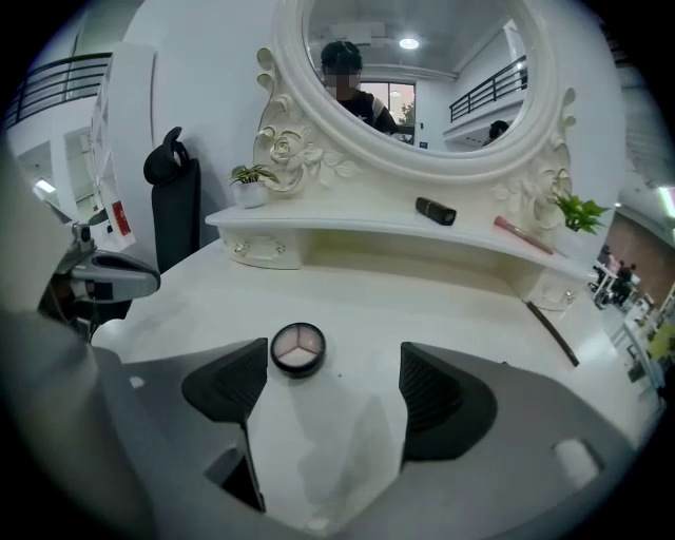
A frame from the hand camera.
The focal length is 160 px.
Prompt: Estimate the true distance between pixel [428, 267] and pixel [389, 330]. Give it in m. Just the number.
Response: 0.159

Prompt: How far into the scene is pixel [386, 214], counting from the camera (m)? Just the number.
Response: 0.203

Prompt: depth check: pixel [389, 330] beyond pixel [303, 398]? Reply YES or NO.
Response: YES

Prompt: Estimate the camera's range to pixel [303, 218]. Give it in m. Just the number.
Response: 0.189

